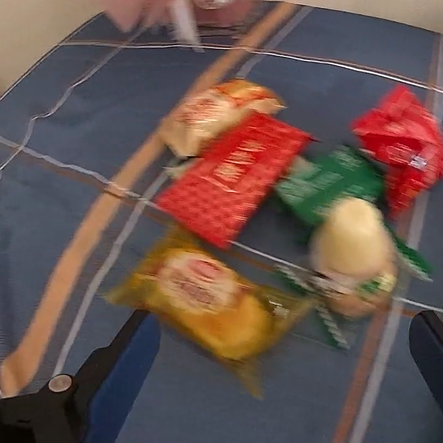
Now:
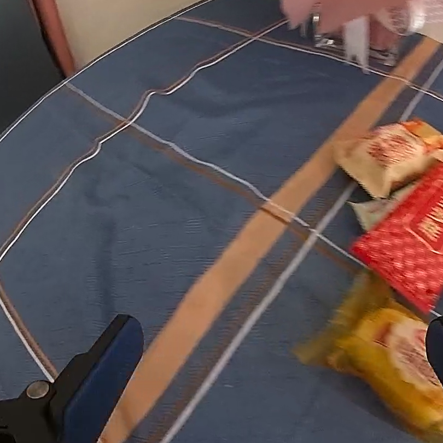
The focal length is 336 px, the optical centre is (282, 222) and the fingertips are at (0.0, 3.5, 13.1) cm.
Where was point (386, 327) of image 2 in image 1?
[161, 262]
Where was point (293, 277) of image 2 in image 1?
[127, 241]
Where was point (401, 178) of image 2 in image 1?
[213, 135]
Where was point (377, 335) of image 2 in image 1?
[152, 270]
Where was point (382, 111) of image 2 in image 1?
[214, 81]
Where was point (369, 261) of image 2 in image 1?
[172, 211]
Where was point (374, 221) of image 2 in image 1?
[186, 178]
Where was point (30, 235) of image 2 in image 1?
out of view
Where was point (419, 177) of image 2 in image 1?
[232, 130]
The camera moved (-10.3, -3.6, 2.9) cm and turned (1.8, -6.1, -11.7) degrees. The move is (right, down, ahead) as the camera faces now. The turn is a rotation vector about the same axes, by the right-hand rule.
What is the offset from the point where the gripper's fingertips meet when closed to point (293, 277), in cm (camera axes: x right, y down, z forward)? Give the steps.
In image 1: (127, 241)
Lens distortion: too large to triangulate
Depth ≈ 22.0 cm
Right of the camera = (x - centre x) · depth / focal length = (293 - 282) · 22.0 / 336 = 0.7 cm
Down from the camera = (y - centre y) · depth / focal length = (277 - 222) · 22.0 / 336 = 3.6 cm
From the fingertips = (right, down, depth) - fingertips = (0.7, 3.6, 22.0) - (0.0, 3.5, 13.1) = (0.7, 0.1, 8.9) cm
Between the fingers? no
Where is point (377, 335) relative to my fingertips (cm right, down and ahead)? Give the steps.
In image 1: (152, 270)
Lens distortion: too large to triangulate
Depth ≈ 15.2 cm
Right of the camera ≈ 4.7 cm
Down from the camera ≈ 5.5 cm
From the fingertips = (right, down, depth) - fingertips = (4.7, 5.5, 15.2) - (0.0, 3.5, 13.1) = (4.7, 2.0, 2.1) cm
Between the fingers? no
